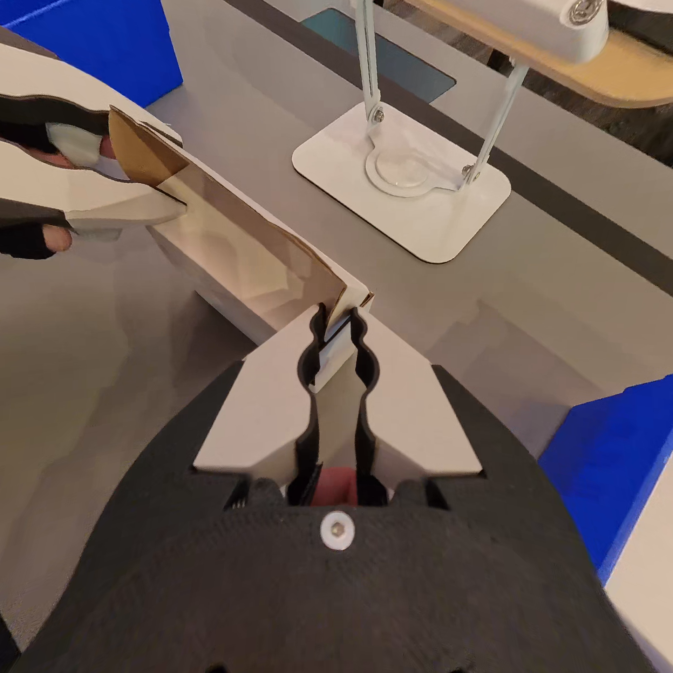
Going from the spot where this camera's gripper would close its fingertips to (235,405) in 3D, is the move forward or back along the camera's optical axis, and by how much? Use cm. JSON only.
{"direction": "back", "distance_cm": 7.4}

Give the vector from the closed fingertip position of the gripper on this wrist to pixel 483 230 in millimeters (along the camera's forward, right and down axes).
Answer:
(161, 162, -103)

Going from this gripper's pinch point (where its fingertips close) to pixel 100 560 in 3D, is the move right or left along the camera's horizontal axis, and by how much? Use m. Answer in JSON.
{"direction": "left", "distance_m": 0.042}

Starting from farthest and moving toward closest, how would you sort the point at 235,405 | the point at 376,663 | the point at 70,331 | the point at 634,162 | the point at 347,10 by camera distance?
the point at 347,10 → the point at 634,162 → the point at 70,331 → the point at 235,405 → the point at 376,663

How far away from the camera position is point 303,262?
15.3 centimetres

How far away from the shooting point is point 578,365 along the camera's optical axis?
0.861 ft

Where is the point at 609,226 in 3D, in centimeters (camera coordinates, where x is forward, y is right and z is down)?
(32.3, 31.2, -12.5)

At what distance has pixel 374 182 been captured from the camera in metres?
0.320

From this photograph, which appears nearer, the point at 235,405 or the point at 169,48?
the point at 235,405

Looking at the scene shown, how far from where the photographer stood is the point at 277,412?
0.077 metres

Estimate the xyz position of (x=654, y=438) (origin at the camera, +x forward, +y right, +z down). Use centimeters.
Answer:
(14.8, 16.7, 5.4)

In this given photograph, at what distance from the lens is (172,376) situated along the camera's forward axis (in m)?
0.241

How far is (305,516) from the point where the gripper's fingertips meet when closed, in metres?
0.112

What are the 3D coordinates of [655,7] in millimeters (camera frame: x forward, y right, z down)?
(126, 143, -147)

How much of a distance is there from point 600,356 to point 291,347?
31.3cm

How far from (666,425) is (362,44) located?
365 mm

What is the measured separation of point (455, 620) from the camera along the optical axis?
40mm

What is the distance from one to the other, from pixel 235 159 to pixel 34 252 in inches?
9.76

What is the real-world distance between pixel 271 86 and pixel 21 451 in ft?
1.584

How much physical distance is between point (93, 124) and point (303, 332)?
16.9 cm

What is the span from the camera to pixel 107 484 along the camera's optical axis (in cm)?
21.0

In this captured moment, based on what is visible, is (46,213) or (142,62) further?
(142,62)

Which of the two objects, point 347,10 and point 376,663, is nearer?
point 376,663

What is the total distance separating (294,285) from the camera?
0.511 ft

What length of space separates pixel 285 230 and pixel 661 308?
0.386m

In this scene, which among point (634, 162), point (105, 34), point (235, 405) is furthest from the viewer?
point (634, 162)

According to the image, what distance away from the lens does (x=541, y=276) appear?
29.5 centimetres
